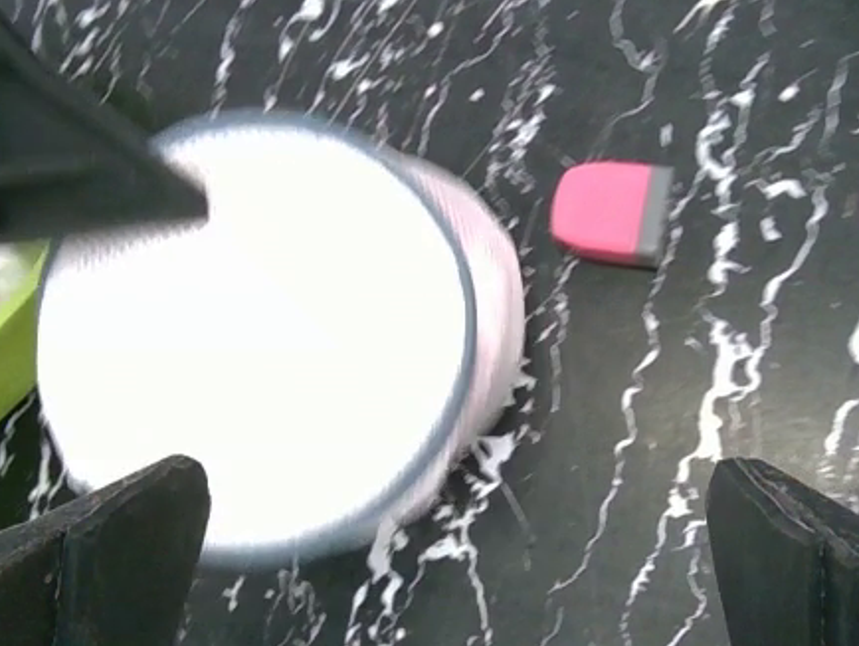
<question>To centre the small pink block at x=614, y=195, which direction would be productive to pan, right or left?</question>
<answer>Right</answer>
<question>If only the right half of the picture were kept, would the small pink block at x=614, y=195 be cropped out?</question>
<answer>No</answer>
